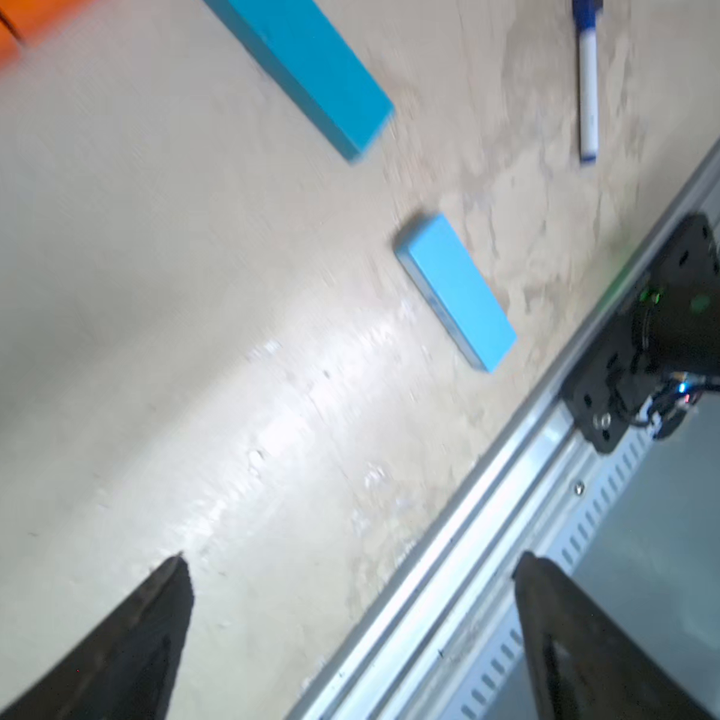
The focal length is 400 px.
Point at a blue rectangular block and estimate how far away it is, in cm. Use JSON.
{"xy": [283, 31], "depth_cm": 16.1}
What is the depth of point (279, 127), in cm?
17.6
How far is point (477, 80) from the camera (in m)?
0.223
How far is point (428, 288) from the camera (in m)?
0.214
